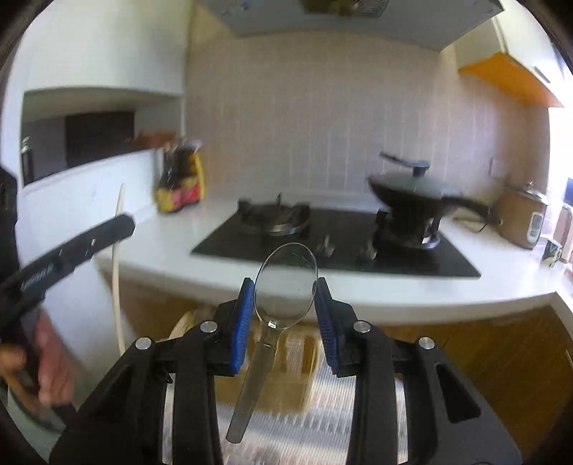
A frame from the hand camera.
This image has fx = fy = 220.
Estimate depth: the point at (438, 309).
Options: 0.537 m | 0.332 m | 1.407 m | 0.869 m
0.332 m
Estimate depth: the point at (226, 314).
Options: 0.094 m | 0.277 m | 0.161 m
0.094 m
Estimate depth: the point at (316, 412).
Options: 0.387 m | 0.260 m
0.260 m
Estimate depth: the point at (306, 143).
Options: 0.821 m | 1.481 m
0.821 m
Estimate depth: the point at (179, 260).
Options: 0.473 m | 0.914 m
0.473 m
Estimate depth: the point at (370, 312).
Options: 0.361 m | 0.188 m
0.361 m
